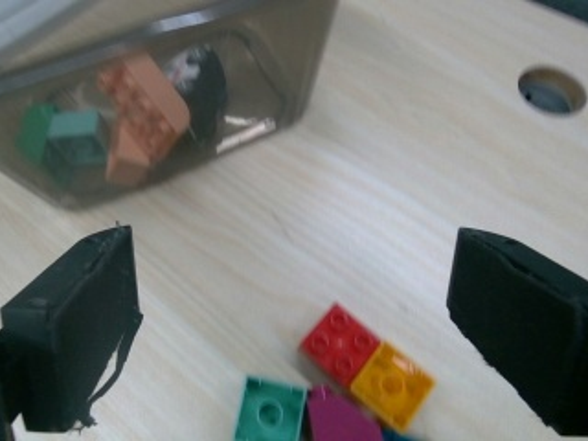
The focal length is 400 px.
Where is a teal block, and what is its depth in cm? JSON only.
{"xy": [274, 399], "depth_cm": 20.3}
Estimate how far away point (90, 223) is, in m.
0.267
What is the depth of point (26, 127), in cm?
18.0
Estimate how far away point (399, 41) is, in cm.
32.8
